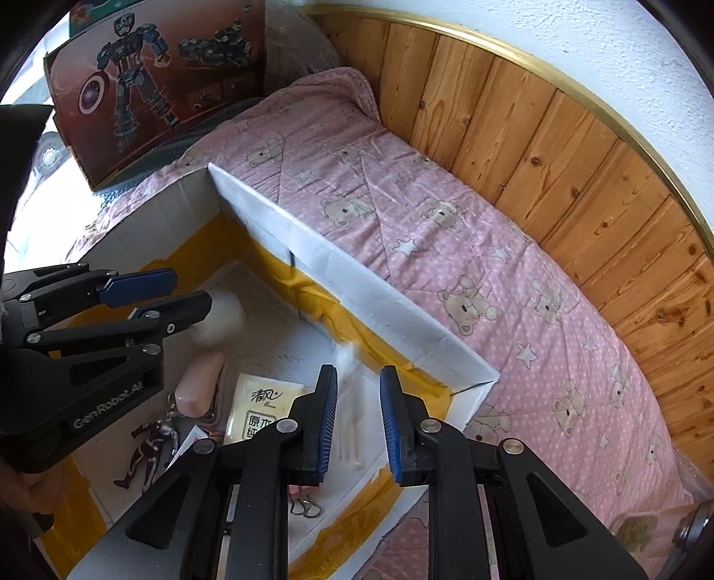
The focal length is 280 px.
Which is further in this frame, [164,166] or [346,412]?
[164,166]

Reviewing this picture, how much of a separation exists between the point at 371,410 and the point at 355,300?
0.367ft

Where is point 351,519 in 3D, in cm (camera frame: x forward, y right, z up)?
(12.7, -0.3, -13.1)

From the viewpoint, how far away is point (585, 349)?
257mm

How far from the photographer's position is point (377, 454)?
19.2 cm

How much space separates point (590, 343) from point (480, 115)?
340 mm

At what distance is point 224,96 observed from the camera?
409mm

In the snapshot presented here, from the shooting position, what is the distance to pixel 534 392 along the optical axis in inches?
8.96

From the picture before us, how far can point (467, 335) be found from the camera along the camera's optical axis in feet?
0.82

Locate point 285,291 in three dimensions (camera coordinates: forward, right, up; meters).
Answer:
(0.206, -0.055, 0.008)

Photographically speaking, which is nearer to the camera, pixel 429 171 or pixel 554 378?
pixel 554 378

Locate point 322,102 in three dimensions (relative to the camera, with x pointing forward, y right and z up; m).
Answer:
(0.380, -0.058, 0.345)

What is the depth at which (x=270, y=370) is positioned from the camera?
213 mm

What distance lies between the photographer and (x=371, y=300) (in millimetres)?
131

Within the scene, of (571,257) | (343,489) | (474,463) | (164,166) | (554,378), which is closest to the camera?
(474,463)

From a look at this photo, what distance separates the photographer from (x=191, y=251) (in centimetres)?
19.4

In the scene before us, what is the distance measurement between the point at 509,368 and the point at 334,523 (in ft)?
0.69

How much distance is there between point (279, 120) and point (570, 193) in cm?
44.4

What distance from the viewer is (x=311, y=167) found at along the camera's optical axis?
1.122ft

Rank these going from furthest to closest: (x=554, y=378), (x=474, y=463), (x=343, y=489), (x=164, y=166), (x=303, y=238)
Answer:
1. (x=164, y=166)
2. (x=554, y=378)
3. (x=343, y=489)
4. (x=303, y=238)
5. (x=474, y=463)

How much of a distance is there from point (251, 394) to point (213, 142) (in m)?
0.39

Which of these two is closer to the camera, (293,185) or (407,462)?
(407,462)

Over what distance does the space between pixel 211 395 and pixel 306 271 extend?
0.11 m
